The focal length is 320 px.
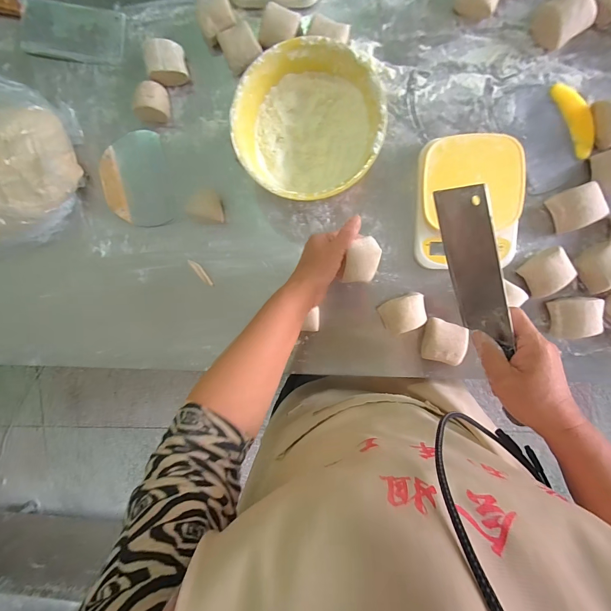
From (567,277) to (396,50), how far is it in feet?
1.415

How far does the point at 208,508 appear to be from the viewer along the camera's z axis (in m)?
0.256

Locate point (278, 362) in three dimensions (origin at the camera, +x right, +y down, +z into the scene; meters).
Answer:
(-0.032, 0.067, 0.377)

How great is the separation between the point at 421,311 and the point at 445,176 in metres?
0.205

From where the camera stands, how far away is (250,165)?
0.447 metres

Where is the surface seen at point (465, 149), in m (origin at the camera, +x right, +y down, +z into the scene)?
(0.235, -0.229, 0.471)

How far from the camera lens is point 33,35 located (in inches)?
21.23

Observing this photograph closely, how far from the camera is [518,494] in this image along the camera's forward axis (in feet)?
0.681

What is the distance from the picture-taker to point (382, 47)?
499 millimetres

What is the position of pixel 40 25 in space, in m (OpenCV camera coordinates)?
(-0.442, -0.466, 0.534)

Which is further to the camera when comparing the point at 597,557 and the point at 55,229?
the point at 55,229

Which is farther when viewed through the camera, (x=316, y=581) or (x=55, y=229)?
(x=55, y=229)

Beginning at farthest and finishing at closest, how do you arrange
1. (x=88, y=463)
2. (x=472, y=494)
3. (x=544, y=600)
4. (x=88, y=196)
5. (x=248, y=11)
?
(x=88, y=463) → (x=88, y=196) → (x=248, y=11) → (x=472, y=494) → (x=544, y=600)

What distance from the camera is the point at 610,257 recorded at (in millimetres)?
458

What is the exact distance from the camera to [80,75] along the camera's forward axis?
550mm

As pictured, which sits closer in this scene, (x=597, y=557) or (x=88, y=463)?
(x=597, y=557)

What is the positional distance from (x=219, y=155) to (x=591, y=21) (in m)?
0.569

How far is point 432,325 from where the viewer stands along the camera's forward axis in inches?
19.83

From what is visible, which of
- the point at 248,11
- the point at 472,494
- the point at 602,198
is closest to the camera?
the point at 472,494

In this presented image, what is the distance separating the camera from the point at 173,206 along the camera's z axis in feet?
1.773

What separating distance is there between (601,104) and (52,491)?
2.188 meters

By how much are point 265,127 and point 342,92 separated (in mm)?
124

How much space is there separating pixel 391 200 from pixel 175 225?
14.23 inches
